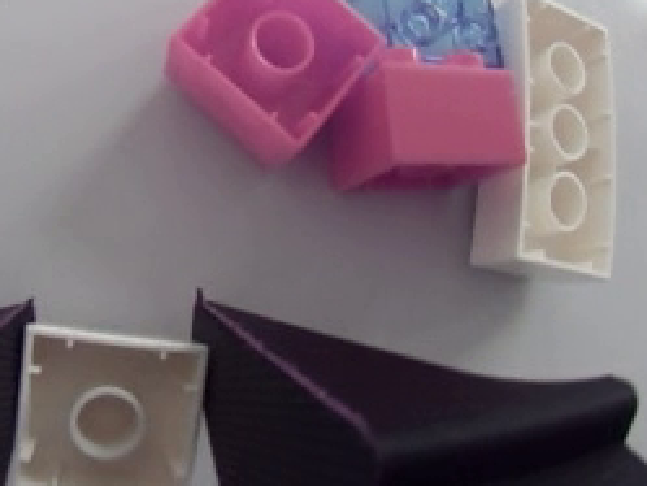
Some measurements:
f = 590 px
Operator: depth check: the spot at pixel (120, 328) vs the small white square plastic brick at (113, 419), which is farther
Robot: the spot at pixel (120, 328)
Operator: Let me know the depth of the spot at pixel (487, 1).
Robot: 0.132 meters
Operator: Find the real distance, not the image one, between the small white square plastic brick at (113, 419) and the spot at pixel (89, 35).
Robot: 0.082 meters
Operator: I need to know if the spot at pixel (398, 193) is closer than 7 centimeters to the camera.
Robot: no
